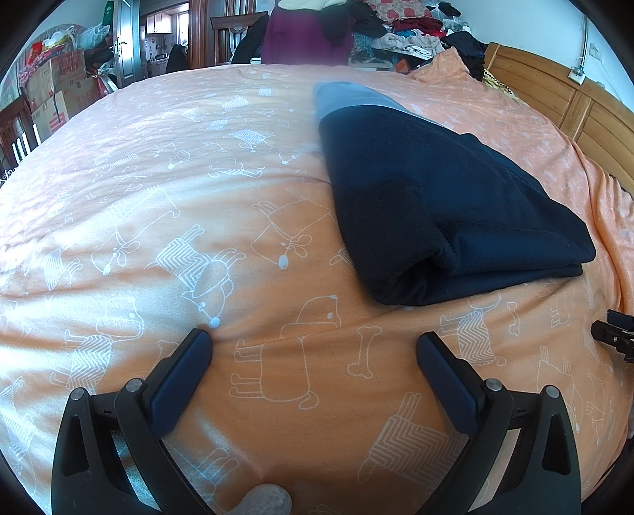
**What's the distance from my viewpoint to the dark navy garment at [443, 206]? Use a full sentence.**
The estimated depth of the dark navy garment at [443, 206] from the camera is 0.125 m.

